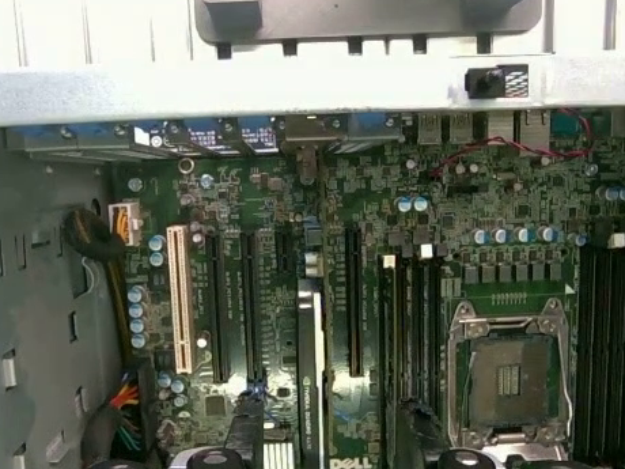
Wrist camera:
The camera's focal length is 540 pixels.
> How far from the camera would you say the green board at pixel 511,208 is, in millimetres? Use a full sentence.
The photo places the green board at pixel 511,208 at a depth of 323 millimetres.
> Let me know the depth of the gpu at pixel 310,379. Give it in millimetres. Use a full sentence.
In camera coordinates, the gpu at pixel 310,379 has a depth of 253 millimetres.
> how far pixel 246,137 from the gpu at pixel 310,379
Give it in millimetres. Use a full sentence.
Going straight from pixel 246,137 to the gpu at pixel 310,379 covers 116 millimetres.
